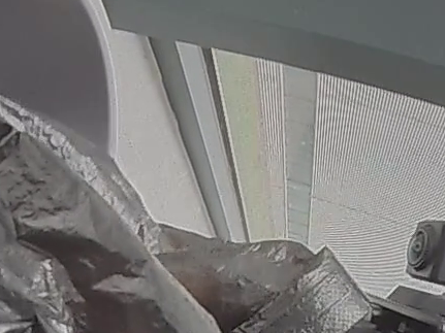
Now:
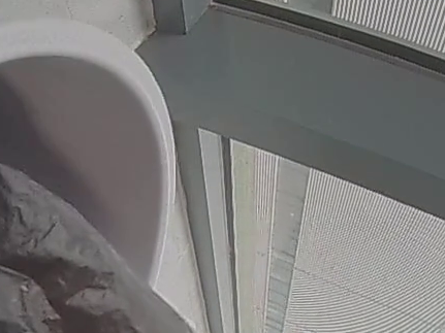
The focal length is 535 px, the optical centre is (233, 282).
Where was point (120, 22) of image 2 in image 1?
out of view
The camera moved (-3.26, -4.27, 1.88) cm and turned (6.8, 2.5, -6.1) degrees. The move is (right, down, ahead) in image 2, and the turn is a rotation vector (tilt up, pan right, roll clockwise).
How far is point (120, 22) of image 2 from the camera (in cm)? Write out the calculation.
In image 1: out of view, so can't triangulate
Estimated depth ~ 54.8 cm
